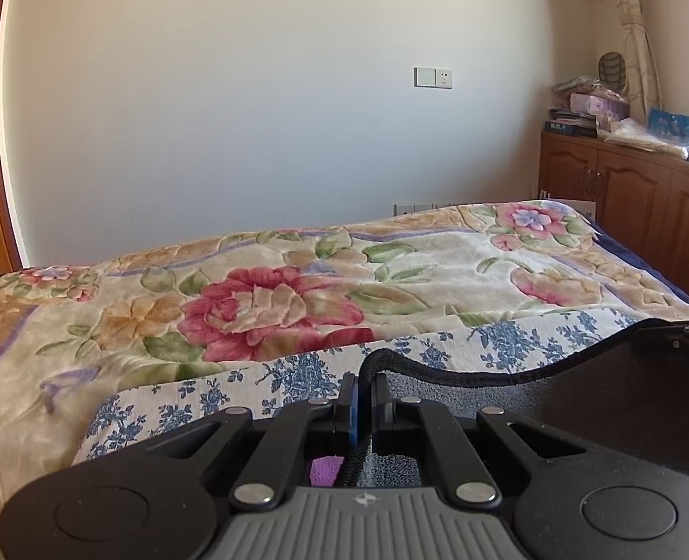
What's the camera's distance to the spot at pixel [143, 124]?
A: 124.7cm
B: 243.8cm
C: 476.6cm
A
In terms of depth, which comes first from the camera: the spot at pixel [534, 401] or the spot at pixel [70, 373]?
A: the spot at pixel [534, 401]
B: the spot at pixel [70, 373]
A
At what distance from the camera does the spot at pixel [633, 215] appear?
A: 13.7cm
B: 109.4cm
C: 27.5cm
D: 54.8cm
B
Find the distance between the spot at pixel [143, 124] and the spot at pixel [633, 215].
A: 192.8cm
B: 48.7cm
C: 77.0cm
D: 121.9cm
A
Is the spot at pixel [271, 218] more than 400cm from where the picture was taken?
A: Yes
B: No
B
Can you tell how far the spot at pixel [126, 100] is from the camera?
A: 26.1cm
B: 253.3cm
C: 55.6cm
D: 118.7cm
D
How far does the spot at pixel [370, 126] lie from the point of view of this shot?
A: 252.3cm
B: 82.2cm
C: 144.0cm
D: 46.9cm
C
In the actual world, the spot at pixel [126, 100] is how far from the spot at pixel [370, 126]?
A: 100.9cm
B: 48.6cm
A
